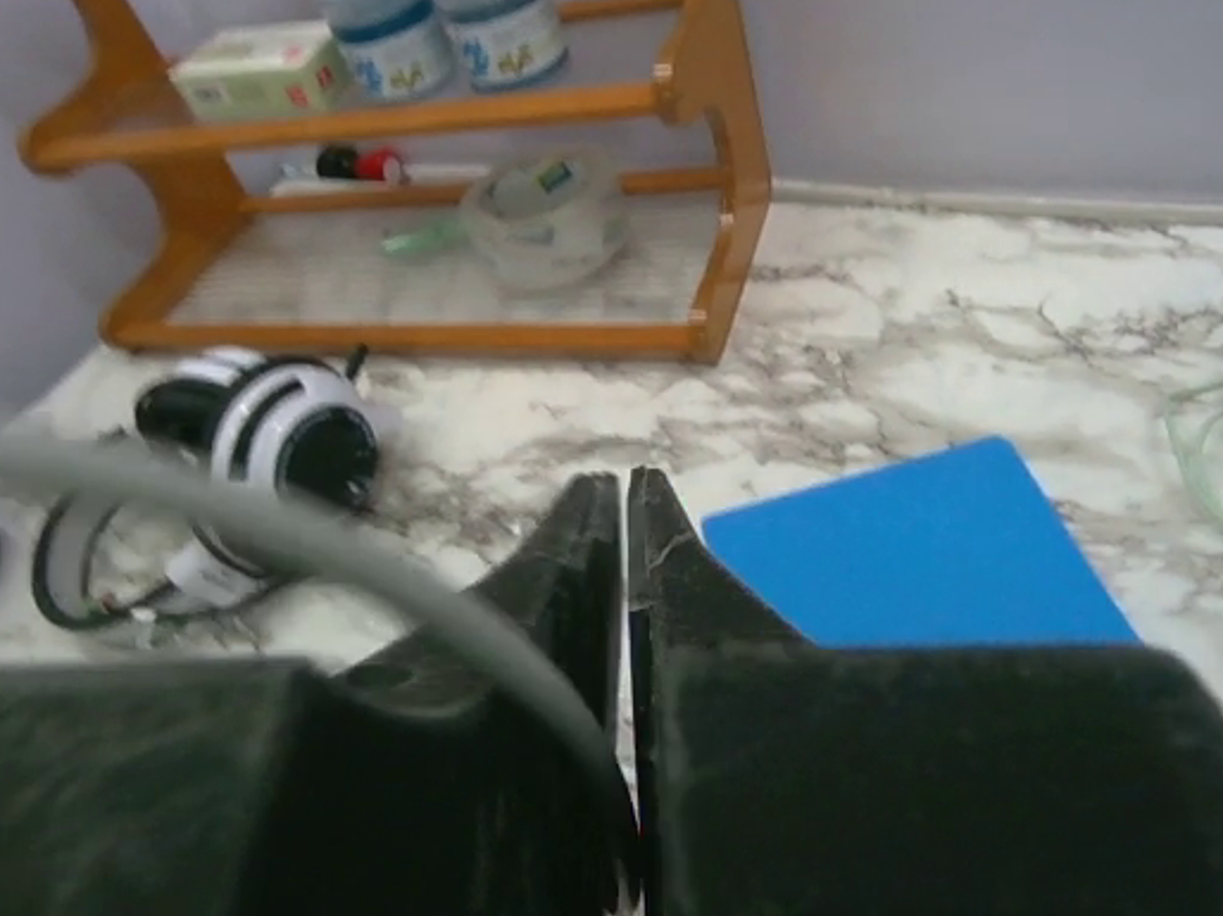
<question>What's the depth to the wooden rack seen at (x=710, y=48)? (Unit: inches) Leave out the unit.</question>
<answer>21.1</answer>
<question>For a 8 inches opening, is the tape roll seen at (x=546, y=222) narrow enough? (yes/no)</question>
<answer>yes</answer>
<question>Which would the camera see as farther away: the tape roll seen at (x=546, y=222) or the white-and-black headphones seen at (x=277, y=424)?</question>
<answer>tape roll</answer>
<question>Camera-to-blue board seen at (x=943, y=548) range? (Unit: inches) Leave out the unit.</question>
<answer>17.0</answer>
